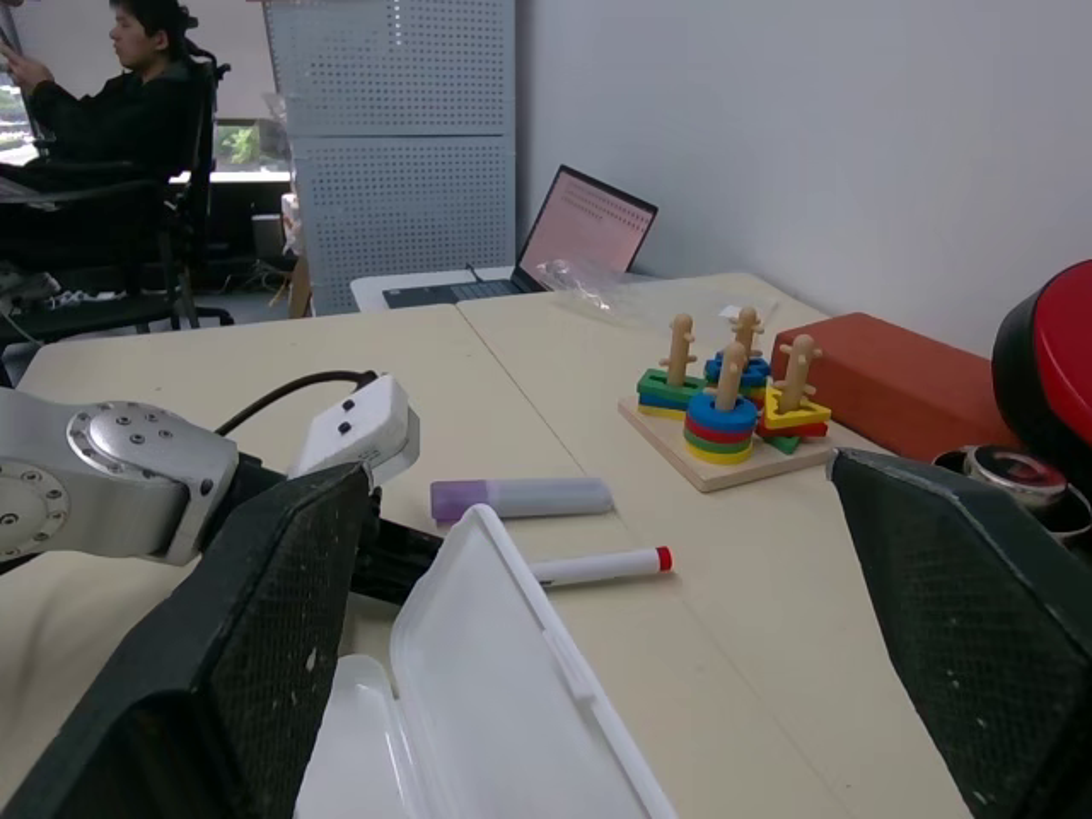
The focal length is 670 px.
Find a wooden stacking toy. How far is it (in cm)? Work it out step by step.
Pixel: (722, 418)
Endpoints: (713, 463), (735, 342)
Size in pixels = √((735 - 713)² + (463 - 342)²) = 123 px
Real size ≈ 8.5 cm
Distance = focal length × real size / size in pixels = 670 × 8.5 / 123 = 46.3 cm
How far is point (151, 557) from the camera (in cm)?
29.0
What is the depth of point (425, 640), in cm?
29.3
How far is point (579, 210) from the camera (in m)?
1.145
